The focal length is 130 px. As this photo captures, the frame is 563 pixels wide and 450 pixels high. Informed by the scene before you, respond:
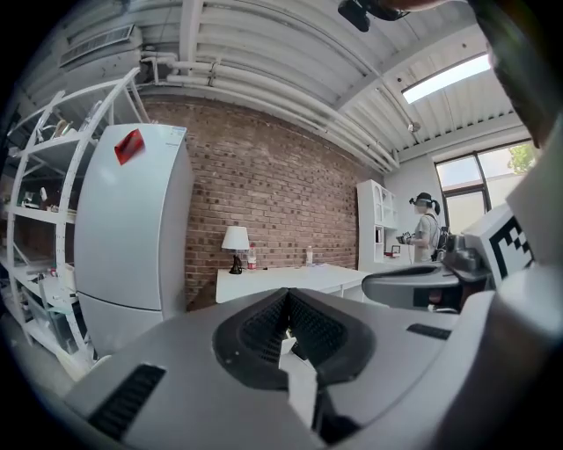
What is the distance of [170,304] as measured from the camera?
49.8cm

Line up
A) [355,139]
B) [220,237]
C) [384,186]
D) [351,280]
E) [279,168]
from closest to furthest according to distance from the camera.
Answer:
[351,280] → [220,237] → [279,168] → [355,139] → [384,186]

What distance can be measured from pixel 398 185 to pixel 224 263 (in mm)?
3352

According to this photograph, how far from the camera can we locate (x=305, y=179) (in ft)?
4.927

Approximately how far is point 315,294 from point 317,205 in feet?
4.992

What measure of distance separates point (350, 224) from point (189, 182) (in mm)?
1940

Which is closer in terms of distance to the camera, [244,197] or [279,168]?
[244,197]

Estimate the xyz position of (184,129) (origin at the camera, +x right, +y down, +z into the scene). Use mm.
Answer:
(-469, -448, 464)

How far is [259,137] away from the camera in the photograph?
1283mm

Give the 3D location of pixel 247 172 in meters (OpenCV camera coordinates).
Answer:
(-0.343, -0.492, 1.204)

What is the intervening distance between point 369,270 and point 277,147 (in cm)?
194.8

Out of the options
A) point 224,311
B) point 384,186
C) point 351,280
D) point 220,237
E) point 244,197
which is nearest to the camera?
point 224,311

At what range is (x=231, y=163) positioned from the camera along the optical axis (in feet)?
3.743

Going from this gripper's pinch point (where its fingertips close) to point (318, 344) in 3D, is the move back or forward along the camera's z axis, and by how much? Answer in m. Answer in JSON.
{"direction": "back", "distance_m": 0.047}

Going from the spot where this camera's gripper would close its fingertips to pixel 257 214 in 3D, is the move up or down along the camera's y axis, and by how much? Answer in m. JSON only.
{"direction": "up", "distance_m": 0.138}

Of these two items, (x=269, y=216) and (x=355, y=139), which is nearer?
(x=269, y=216)

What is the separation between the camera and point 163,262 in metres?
0.457

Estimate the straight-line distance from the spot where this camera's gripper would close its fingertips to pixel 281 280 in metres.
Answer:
0.832

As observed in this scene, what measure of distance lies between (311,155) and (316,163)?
5.12 inches

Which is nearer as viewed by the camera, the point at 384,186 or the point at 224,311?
the point at 224,311

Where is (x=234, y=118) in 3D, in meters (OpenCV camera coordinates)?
(-0.531, -1.150, 1.170)

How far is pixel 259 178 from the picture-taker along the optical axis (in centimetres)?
125.3

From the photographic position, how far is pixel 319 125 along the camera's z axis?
151.7cm

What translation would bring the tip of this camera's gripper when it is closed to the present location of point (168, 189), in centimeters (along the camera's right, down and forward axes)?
(-49.9, -20.1, 34.5)

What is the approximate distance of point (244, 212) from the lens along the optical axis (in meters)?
1.168

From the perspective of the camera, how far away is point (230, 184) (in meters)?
1.123

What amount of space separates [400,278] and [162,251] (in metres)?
0.730
